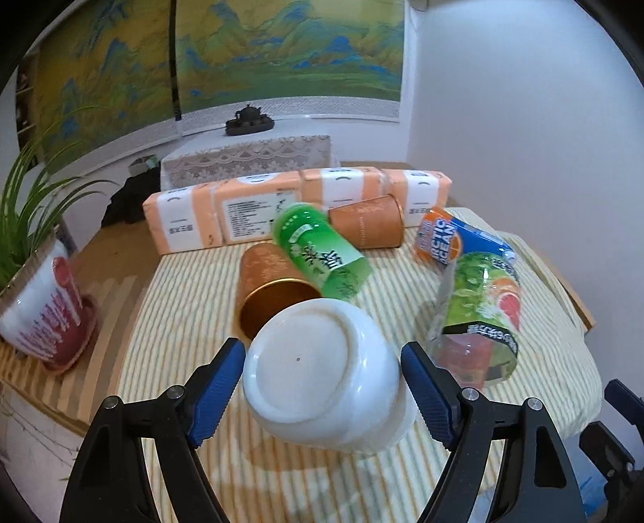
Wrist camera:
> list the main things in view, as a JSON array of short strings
["white rounded bowl or jar, upside down", "two brown cups", "green printed cup", "orange and blue can", "clear plastic bottle with green label", "row of peach-coloured packs", "potted plant", "small dark teapot", "landscape painting", "striped tablecloth", "black gripper with blue pads"]
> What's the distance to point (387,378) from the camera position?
9.4cm
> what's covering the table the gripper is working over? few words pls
A striped, light-coloured tablecloth
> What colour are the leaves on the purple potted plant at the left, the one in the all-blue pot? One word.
Green
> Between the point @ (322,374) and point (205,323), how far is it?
18.5cm
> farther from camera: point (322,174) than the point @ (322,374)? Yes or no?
yes
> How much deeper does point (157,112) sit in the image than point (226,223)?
78.5cm
